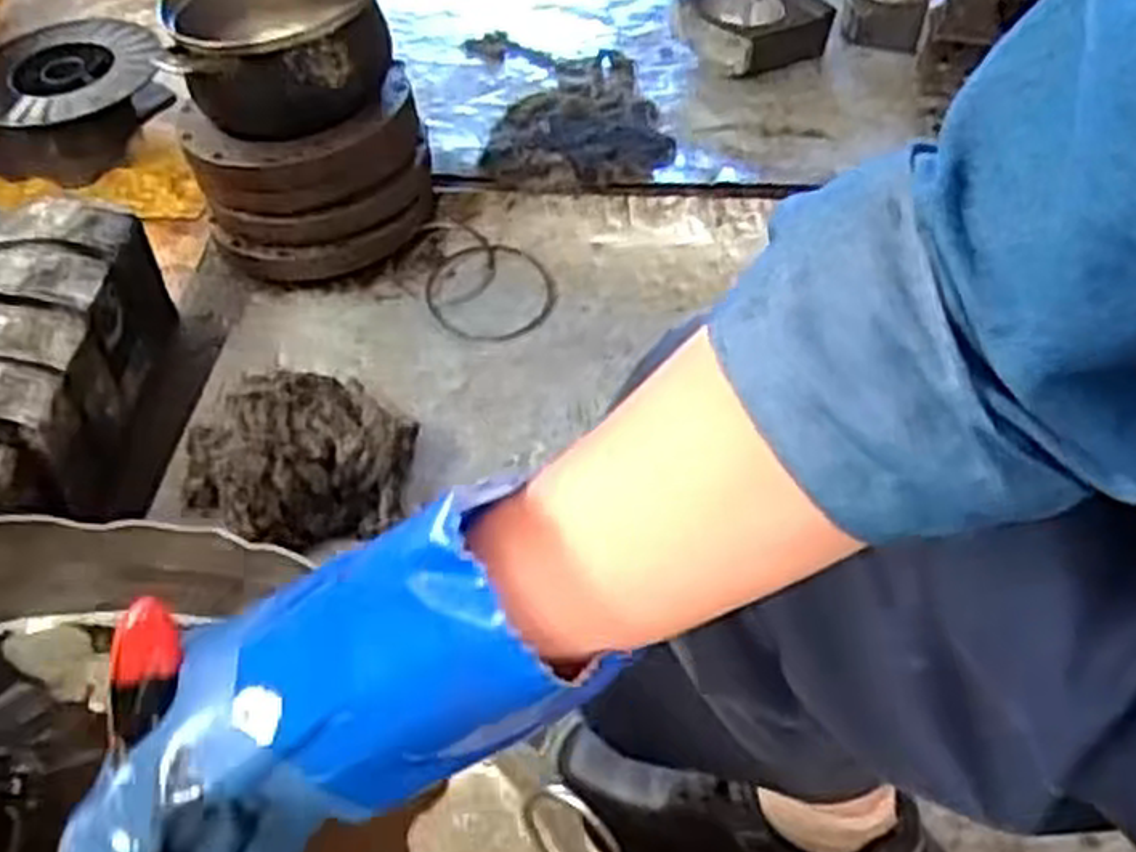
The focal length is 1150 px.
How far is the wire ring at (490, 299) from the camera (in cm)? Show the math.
Opposite edges: (423, 293), (558, 293)
Actual size ≈ 12.8 cm
Size in pixels = 558 − 423 = 135 px
Depth = focal length × actual size / size in pixels = 1150 × 12.8 / 135 = 109.0 cm
